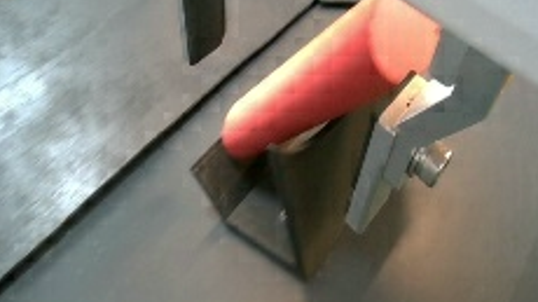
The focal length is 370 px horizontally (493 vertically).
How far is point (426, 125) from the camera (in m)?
0.10
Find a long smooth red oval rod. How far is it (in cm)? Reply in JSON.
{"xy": [361, 57], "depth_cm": 15.7}
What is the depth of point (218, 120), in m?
0.39
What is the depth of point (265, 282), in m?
0.24
